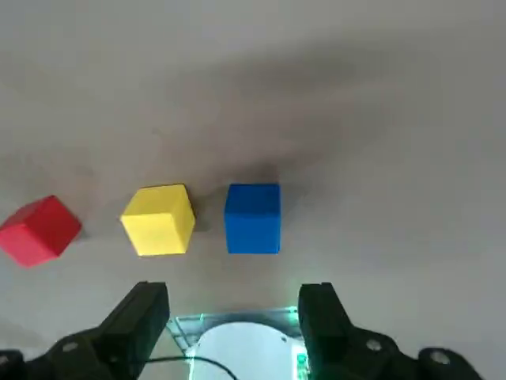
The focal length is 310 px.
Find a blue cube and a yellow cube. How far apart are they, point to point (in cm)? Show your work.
Blue cube: at (254, 205), depth ≈ 26.7 cm
Yellow cube: at (156, 218), depth ≈ 26.4 cm
Difference across the image ≈ 8.5 cm
Depth difference = 26.7 − 26.4 = 0.3 cm
Straight-line distance = √(difference across the image² + depth difference²) = √(8.5² + 0.3²) = 8.5 cm
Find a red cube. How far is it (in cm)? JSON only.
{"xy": [35, 233], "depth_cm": 28.9}
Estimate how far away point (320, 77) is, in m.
0.24
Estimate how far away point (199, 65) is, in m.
0.24
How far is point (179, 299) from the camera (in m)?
0.41
